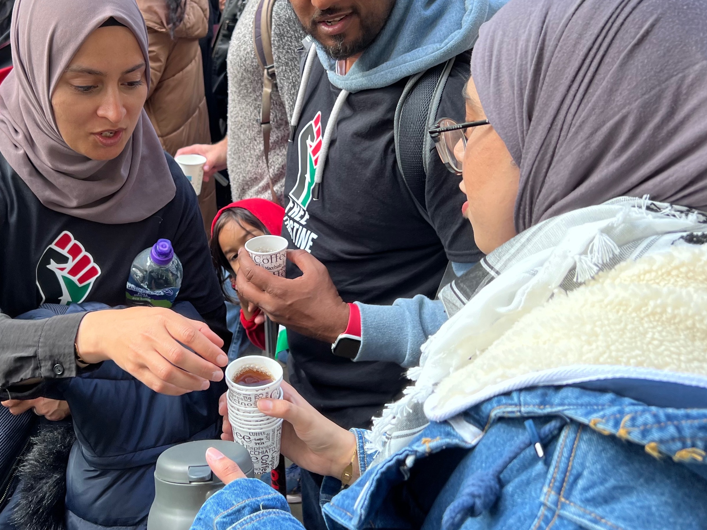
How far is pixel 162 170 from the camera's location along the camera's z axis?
2.07m

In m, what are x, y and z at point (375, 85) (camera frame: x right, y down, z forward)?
(0.06, -0.53, 1.88)

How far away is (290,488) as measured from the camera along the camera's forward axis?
3.12 metres

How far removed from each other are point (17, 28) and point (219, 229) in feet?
3.90

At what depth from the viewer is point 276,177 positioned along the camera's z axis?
315 centimetres

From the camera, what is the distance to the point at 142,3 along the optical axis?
11.5 feet

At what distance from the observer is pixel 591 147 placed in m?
1.00

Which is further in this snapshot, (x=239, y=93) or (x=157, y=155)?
(x=239, y=93)

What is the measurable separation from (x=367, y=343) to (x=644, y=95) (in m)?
1.03

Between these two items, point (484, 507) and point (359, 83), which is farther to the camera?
point (359, 83)

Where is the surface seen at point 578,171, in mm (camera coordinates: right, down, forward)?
(359, -149, 1030)

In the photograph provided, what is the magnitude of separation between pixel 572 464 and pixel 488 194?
23.4 inches

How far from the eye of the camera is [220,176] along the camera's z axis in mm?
4261

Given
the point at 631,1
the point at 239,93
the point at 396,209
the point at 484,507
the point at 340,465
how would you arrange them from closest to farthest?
the point at 484,507 < the point at 631,1 < the point at 340,465 < the point at 396,209 < the point at 239,93

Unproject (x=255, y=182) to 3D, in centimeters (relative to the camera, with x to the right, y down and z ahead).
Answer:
(-51, -42, 326)

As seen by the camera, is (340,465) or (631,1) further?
(340,465)

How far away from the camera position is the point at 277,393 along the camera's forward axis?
4.74 feet

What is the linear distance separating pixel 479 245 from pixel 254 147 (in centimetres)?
212

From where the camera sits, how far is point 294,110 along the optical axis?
7.39ft

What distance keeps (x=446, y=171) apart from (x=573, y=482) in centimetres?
109

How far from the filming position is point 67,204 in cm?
179

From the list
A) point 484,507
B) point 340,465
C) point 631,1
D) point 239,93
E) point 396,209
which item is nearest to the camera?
point 484,507

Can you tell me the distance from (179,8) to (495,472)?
3.44 metres
